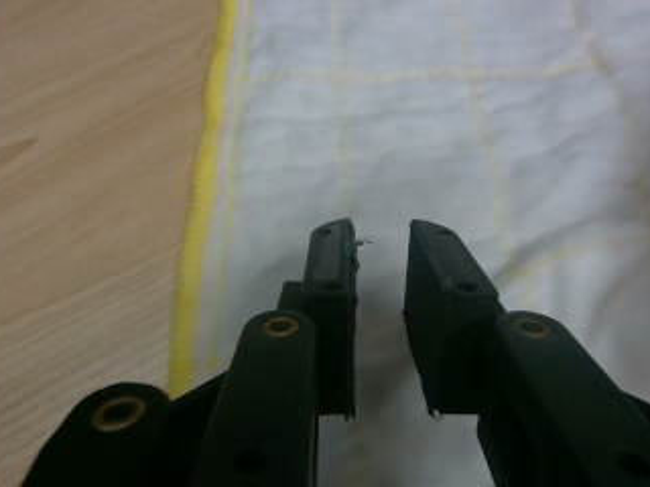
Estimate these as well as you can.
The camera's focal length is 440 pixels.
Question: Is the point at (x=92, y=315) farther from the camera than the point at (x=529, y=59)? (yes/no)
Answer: No.

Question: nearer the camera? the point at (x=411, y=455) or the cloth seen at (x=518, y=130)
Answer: The point at (x=411, y=455).

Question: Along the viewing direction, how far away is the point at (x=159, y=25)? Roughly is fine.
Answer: About 18 centimeters.

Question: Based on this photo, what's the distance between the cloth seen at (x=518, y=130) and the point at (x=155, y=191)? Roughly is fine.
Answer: About 12 centimeters.

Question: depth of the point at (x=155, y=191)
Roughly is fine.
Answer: About 14 centimeters.

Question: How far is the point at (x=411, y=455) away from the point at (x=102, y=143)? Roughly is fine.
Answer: About 14 centimeters.

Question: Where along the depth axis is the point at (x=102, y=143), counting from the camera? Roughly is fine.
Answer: About 15 centimeters.

